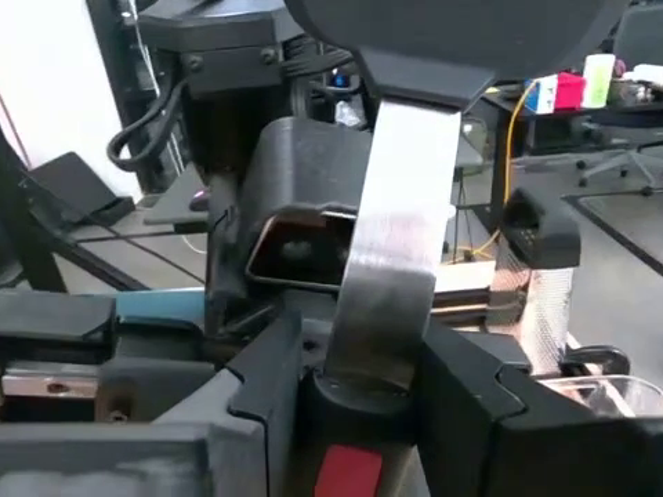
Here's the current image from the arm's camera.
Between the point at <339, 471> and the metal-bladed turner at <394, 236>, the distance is 5 cm.
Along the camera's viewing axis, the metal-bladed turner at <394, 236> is 9 cm out.
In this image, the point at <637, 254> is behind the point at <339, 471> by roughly 251 cm.
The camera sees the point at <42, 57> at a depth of 295 cm.
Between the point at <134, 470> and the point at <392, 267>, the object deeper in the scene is the point at <392, 267>.
